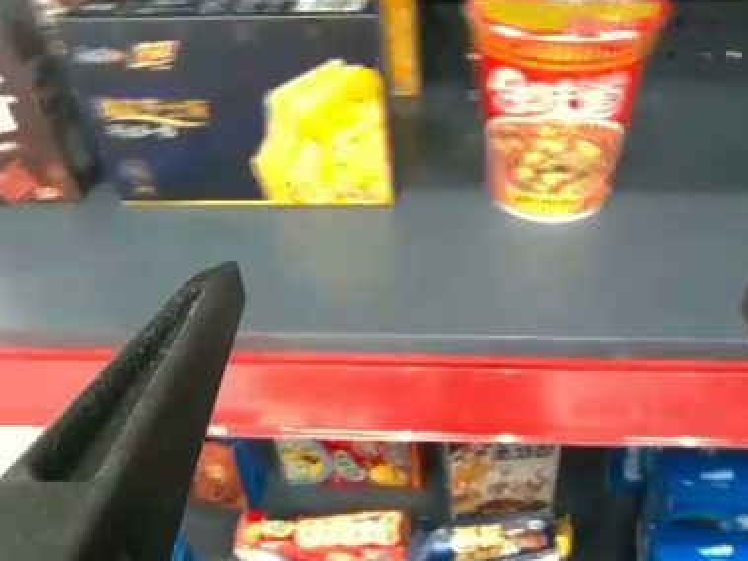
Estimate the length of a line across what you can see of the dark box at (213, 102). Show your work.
Physical size: about 15.7 cm
Edges: (83, 104), (382, 100)
Size in pixels = sqrt((382 - 83)^2 + (104 - 100)^2) = 299 px
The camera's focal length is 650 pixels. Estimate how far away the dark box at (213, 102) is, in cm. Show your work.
Distance = focal length * physical size / size in pixels = 650 * 15.7 / 299 = 34.1 cm
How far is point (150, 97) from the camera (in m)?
0.329
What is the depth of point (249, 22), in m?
0.304
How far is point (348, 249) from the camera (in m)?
0.331
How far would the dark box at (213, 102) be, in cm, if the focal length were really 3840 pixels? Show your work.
Distance = focal length * physical size / size in pixels = 3840 * 15.7 / 299 = 201.6 cm
